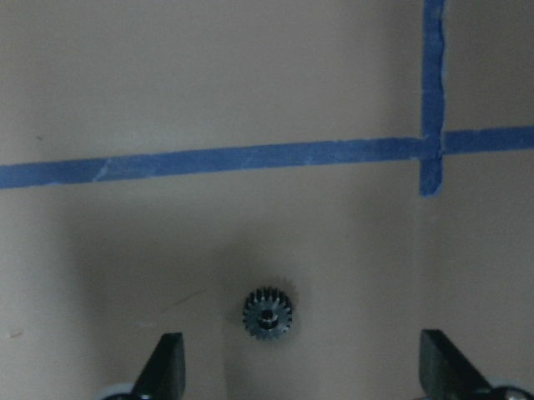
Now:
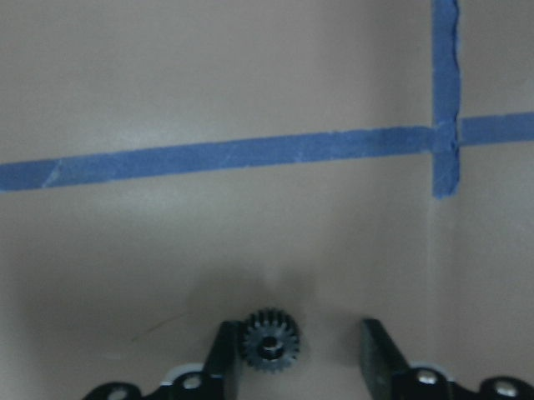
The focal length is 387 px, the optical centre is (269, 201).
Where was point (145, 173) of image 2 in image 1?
[180, 171]
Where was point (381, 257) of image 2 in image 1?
[375, 245]
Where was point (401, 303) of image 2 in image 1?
[390, 285]
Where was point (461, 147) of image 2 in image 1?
[444, 156]
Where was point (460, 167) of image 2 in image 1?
[442, 172]
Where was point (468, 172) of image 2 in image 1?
[449, 177]
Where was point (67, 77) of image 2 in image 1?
[117, 90]
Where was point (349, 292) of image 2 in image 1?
[347, 275]
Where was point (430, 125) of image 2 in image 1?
[419, 137]
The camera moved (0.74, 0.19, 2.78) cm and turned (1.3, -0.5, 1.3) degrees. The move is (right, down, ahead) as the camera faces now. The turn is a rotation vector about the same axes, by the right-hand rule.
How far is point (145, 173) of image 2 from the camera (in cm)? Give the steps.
In image 1: (180, 171)
Lens distortion: small
Without the rotation = (180, 171) rotated by (-1.3, 0.5, -1.3) degrees = (183, 182)
Parallax in x = 183 - 145 = 38 px
Pixels from centre = 183 - 269 = -86 px
Depth = (focal length * move right - pixels from centre * move ahead) / parallax = (387 * 0.74 - (-86) * 2.78) / 38 = (286.38 - (-239.08)) / 38 = 525.46 / 38 = 13.8 cm
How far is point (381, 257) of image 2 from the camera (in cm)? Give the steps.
In image 1: (375, 245)
Lens distortion: small
Without the rotation = (375, 245) rotated by (-1.3, 0.5, -1.3) degrees = (380, 252)
Parallax in y = 252 - 257 = -5 px, too small to triangulate
Depth ≈ 14.5 cm
